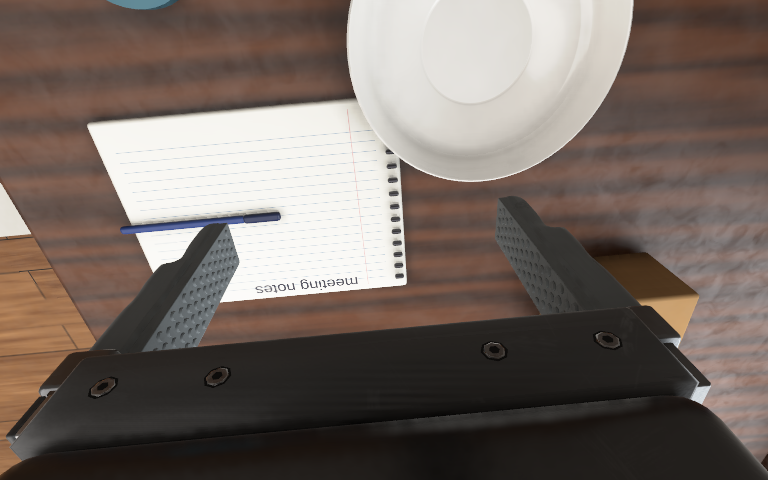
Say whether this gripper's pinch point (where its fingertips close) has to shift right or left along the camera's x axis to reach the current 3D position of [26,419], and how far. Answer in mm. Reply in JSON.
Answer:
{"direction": "left", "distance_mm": 64}

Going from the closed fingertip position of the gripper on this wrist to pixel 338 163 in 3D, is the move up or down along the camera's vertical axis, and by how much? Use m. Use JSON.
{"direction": "up", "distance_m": 0.083}

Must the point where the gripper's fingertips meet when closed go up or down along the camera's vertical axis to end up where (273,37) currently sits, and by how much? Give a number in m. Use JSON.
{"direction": "up", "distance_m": 0.198}

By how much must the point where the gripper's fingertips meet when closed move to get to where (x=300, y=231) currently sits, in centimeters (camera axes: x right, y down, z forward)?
(-9.6, -0.7, 31.7)

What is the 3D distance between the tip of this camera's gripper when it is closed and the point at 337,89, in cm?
29.6

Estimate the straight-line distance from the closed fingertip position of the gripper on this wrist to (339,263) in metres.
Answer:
0.348

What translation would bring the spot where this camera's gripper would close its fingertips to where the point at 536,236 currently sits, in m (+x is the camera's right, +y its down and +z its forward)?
(0.059, 0.003, -0.034)

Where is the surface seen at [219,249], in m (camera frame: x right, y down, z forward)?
(-0.063, 0.004, 0.148)

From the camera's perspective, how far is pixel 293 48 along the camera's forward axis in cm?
39.0

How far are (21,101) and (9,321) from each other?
1.613m

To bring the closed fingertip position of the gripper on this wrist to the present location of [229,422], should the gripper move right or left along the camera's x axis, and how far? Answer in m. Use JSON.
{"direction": "left", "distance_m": 0.017}

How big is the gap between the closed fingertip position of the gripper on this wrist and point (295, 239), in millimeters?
338

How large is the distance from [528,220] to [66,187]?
525mm

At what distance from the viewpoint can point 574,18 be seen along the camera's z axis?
37.5 cm

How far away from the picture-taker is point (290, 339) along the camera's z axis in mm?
77

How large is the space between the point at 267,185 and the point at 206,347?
39.5cm

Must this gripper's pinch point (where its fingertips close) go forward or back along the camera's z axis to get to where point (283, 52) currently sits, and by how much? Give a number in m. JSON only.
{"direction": "forward", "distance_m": 0.228}

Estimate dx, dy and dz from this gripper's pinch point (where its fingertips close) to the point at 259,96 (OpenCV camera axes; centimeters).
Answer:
(-12.5, -14.9, 24.7)

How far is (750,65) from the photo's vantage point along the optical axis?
16.57 inches

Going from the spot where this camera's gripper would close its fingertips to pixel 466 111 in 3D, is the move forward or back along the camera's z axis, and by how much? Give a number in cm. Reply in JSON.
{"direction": "forward", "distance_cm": 25.6}
